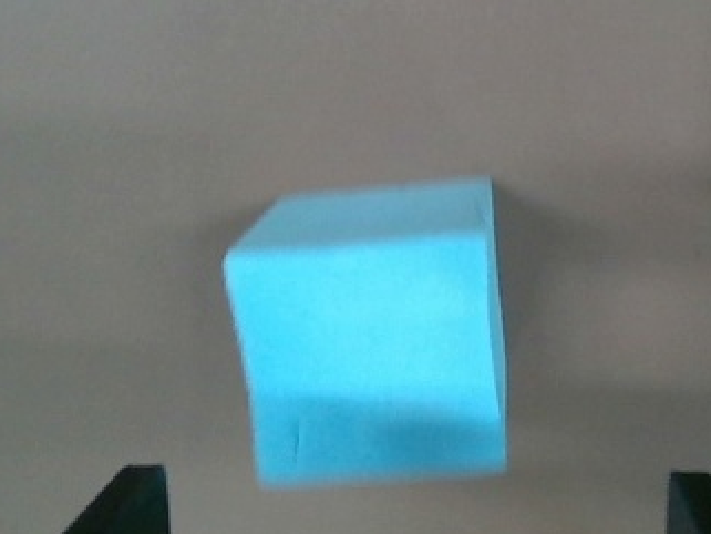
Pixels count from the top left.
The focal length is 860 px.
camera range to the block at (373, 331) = 20 centimetres
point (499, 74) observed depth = 24 centimetres
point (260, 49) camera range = 24 centimetres
